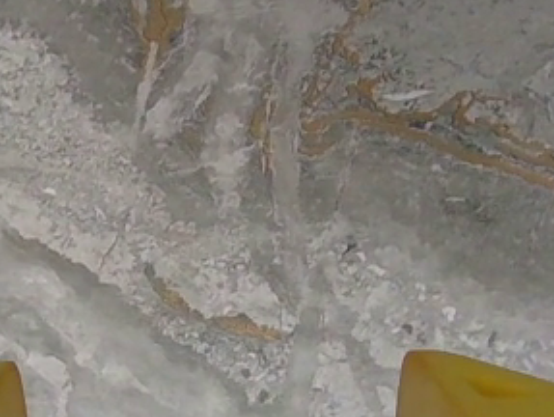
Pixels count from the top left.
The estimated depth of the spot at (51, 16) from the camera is 8 inches.
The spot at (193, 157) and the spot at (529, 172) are 3 inches apart.
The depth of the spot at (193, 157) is 7 inches.
